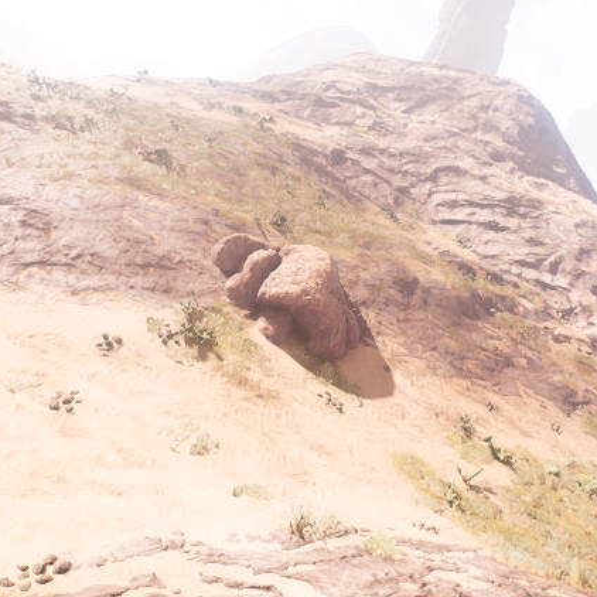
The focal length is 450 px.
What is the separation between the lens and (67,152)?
16.9 m

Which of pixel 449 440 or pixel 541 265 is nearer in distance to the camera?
pixel 449 440

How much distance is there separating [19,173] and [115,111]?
748cm

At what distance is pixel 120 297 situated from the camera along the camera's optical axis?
13314 millimetres

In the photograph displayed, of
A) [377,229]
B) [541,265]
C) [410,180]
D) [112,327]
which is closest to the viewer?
[112,327]

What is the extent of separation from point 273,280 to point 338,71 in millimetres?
38066

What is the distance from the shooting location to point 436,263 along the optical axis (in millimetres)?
23615

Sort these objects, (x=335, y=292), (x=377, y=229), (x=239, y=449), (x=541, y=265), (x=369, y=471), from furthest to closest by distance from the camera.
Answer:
1. (x=541, y=265)
2. (x=377, y=229)
3. (x=335, y=292)
4. (x=369, y=471)
5. (x=239, y=449)

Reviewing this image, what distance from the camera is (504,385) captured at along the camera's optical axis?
17998mm

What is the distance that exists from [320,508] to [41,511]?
454cm

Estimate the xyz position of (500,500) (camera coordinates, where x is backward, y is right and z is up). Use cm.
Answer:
(-1117, 485, -480)

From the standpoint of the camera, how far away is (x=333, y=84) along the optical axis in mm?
39960

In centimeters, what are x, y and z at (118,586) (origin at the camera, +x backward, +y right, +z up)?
(-527, -199, -316)

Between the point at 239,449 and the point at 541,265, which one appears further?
the point at 541,265

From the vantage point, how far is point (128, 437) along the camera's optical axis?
354 inches

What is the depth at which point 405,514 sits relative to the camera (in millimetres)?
9214

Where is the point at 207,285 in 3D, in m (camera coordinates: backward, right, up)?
(-14.92, -2.99, 0.49)

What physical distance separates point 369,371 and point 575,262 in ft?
64.8

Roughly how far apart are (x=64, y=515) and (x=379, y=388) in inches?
385

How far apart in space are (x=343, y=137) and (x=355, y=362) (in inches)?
916

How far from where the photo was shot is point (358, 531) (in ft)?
25.8

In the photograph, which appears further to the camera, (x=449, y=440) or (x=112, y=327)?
(x=449, y=440)

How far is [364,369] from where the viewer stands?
49.1 feet
